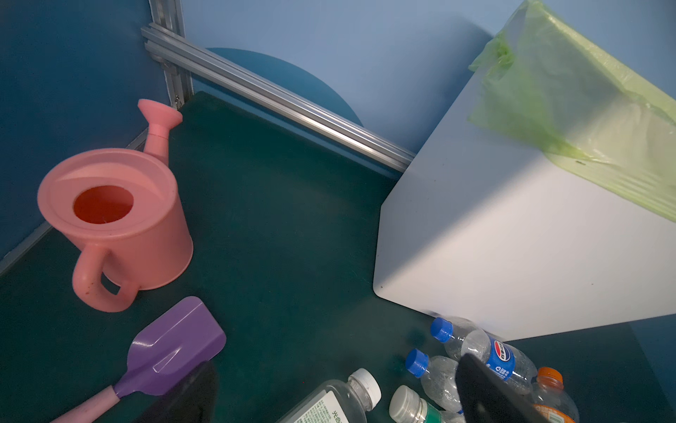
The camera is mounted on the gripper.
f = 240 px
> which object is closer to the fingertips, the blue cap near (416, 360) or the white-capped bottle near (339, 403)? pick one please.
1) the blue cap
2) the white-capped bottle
2) the white-capped bottle
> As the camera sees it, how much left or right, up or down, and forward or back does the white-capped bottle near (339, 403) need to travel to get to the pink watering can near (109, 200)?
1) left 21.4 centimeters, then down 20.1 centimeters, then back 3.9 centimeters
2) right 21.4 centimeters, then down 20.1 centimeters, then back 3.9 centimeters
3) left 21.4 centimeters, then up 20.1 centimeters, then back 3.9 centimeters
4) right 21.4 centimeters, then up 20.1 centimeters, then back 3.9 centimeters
3) left 21.4 centimeters, then up 20.1 centimeters, then back 3.9 centimeters
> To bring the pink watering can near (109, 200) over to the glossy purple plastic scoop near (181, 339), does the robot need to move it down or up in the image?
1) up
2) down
2) down
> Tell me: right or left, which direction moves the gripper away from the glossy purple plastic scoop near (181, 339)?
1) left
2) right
2) right
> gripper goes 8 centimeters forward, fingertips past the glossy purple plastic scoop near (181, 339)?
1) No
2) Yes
1) No
